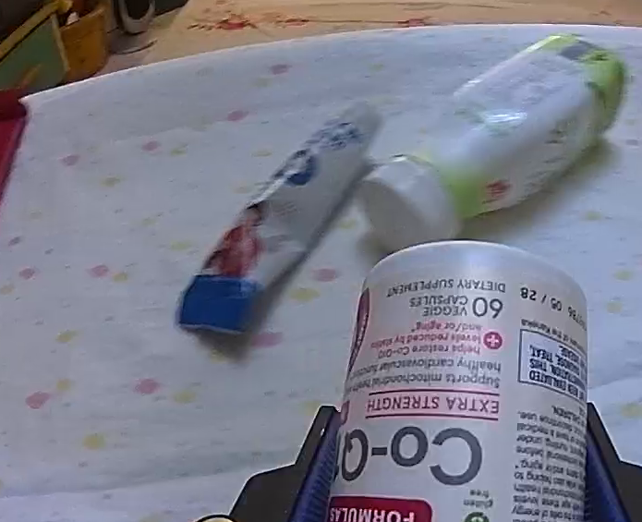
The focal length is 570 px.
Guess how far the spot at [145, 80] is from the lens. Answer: ~313 millimeters.
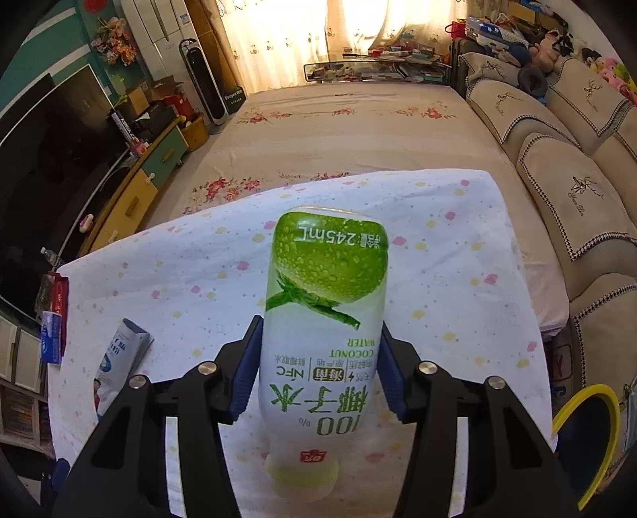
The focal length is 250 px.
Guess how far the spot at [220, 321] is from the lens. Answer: ~174 millimeters.
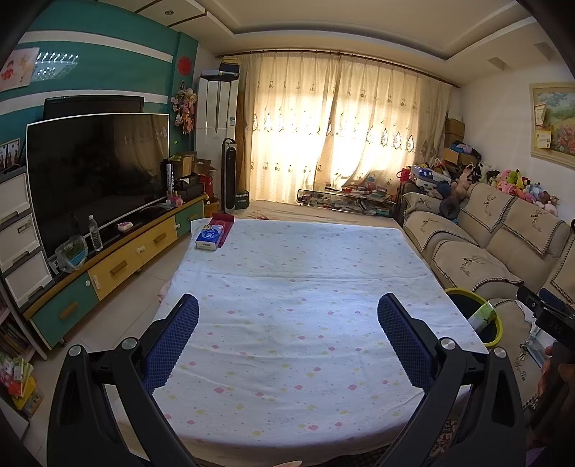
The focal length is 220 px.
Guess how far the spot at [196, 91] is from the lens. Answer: ~2102 millimeters.
